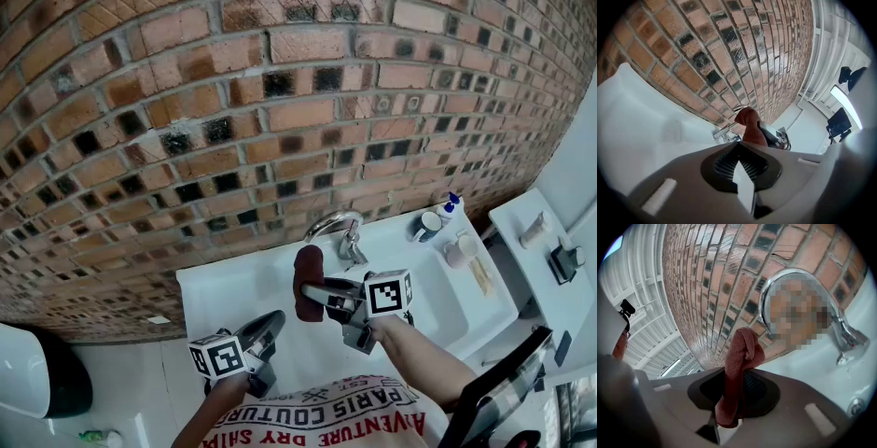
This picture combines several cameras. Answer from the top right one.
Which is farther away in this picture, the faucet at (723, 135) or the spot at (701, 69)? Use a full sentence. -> Between the faucet at (723, 135) and the spot at (701, 69), the one lying at greater depth is the faucet at (723, 135).
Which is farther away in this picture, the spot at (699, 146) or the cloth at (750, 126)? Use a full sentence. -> Between the spot at (699, 146) and the cloth at (750, 126), the one lying at greater depth is the spot at (699, 146).
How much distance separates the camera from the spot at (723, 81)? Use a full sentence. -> The distance between the lens and the spot at (723, 81) is 24.9 centimetres.
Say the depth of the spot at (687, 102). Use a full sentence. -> Relative to the camera, the spot at (687, 102) sits at a depth of 21.7 centimetres.
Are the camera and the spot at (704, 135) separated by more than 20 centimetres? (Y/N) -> Y.
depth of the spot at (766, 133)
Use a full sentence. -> In this image, the depth of the spot at (766, 133) is roughly 15.1 centimetres.
